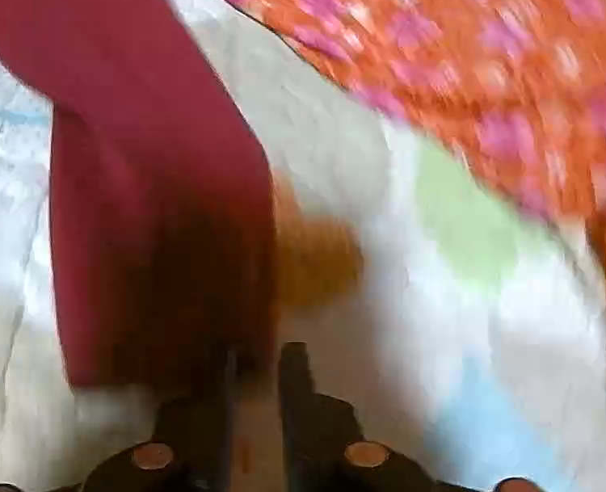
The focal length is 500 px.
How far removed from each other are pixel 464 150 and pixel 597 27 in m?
0.12

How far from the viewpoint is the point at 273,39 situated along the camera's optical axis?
0.25 metres

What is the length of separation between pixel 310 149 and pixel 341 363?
0.10 meters

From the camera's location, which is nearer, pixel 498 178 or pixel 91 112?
pixel 91 112

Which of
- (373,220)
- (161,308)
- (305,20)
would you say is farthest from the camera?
(305,20)

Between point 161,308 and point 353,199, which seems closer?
point 161,308

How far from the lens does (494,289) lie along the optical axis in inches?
8.61

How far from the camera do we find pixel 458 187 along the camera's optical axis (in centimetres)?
23.9

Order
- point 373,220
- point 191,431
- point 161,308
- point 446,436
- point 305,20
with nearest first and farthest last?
point 191,431, point 161,308, point 446,436, point 373,220, point 305,20

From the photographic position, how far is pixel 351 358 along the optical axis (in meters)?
0.18

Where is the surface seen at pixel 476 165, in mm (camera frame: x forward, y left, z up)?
(239, -88, 40)

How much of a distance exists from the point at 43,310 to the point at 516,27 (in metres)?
0.27

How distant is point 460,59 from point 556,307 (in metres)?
0.14

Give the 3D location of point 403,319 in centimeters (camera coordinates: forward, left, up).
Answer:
(19.7, -4.1, -2.9)

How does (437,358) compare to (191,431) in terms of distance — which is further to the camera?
(437,358)

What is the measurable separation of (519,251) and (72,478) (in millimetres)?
215

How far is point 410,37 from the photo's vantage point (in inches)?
10.19

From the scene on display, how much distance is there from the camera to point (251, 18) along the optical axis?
249 mm

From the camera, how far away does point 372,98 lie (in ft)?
0.81

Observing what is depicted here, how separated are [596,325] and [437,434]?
0.389 ft

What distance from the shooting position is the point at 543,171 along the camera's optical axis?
22.6cm

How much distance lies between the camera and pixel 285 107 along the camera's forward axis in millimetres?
227

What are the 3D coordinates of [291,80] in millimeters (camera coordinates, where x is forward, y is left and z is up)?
(237, 5, 81)
